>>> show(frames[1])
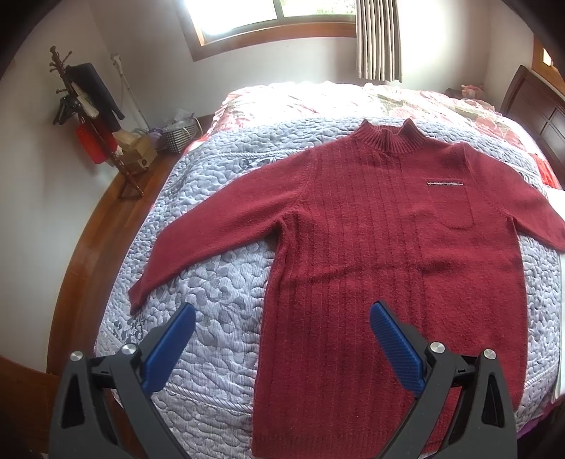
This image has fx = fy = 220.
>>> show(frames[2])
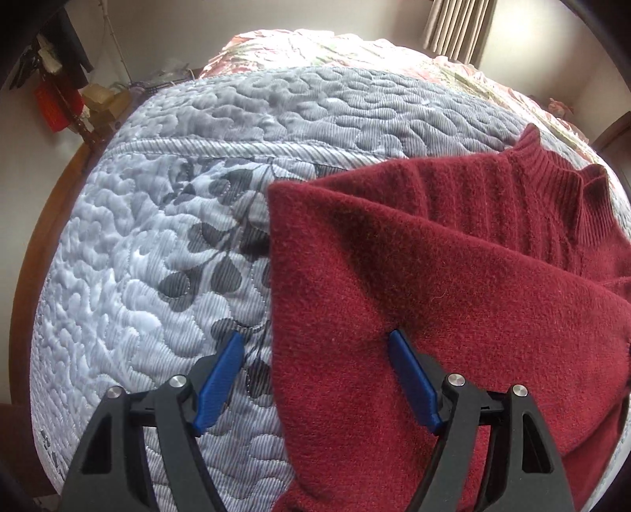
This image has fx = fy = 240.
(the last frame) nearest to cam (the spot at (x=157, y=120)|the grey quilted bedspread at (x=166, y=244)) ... the grey quilted bedspread at (x=166, y=244)
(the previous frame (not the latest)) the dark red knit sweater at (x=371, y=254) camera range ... 30.4 cm
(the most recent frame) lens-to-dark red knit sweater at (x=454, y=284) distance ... 10.8 cm
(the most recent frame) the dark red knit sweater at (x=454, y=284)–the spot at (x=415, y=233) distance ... 3.3 cm
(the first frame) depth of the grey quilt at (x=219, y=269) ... 32.5 cm
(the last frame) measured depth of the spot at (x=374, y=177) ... 12.5 cm
